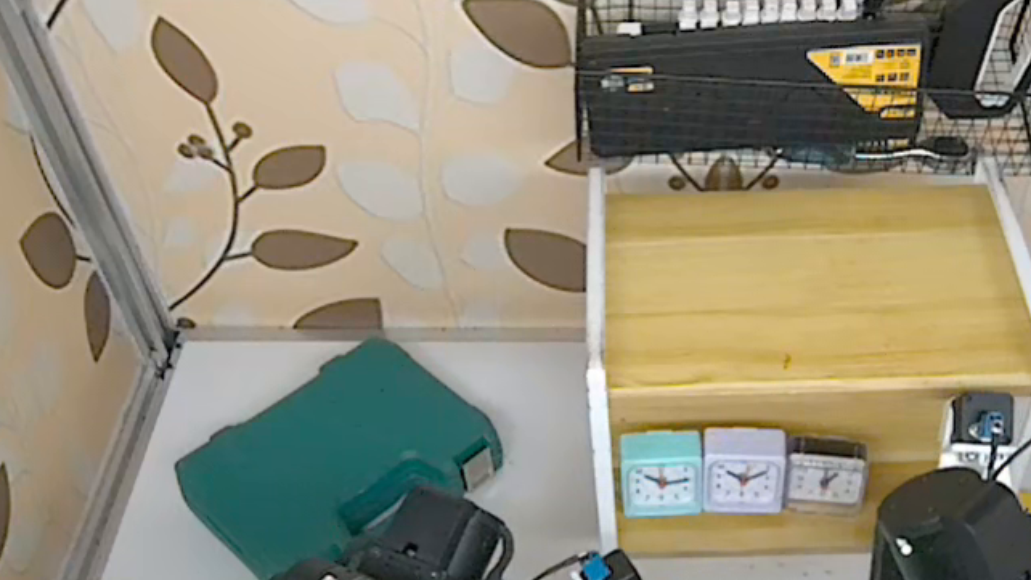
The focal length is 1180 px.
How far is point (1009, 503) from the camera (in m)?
0.580
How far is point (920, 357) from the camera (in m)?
0.760
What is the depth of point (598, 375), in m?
0.724
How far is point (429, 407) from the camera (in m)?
1.135
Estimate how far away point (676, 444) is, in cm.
86.2
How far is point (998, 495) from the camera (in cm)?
58.0
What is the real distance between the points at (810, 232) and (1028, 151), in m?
0.222
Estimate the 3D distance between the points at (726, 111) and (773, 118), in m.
0.034
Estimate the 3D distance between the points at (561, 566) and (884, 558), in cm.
19.3
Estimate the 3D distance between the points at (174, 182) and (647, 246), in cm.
56.5
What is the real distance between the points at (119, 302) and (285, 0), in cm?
39.3
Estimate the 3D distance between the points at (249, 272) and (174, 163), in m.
0.134
